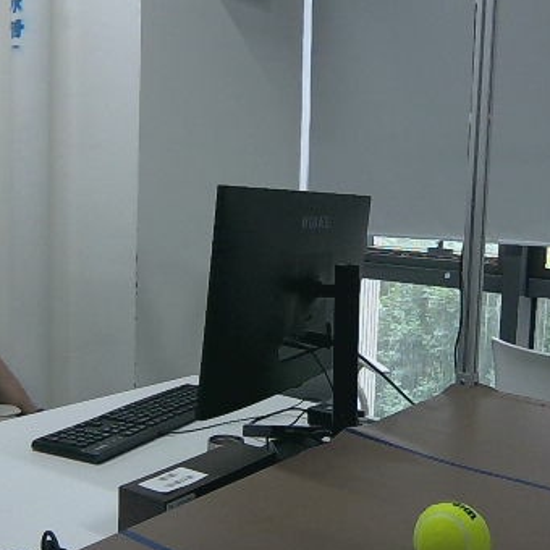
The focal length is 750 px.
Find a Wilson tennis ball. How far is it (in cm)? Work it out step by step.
Position in the image: (452, 531)
Opposite edges: (413, 540), (489, 540)
Span in the image = 489 - 413 = 76 px
Physical span ≈ 6.7 cm
Depth = focal length · physical span / span in the image = 750 · 6.7 / 76 = 66.1 cm
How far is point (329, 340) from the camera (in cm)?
127.7
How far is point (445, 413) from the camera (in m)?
1.187
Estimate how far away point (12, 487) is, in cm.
107.9
